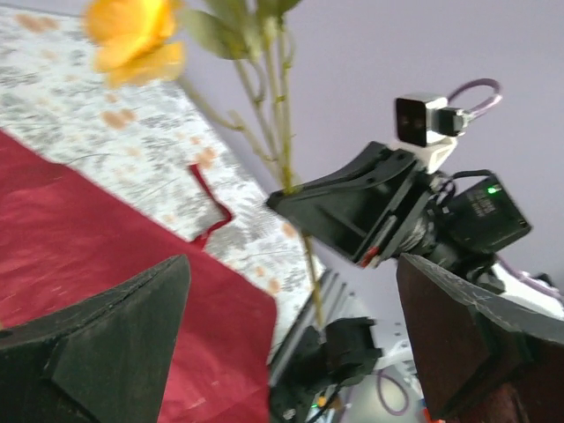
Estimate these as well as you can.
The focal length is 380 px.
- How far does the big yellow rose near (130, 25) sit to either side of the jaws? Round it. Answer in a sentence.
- The left/right displacement of the big yellow rose near (130, 25) relative to the tool tip is 9 cm left.
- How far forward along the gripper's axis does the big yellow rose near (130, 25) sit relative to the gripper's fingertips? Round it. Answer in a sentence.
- The forward offset of the big yellow rose near (130, 25) from the gripper's fingertips along the gripper's pointing direction is 13 cm.
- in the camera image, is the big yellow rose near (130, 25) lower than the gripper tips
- No.
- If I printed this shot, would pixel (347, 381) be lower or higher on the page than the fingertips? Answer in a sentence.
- In the shot, pixel (347, 381) appears lower than the fingertips.
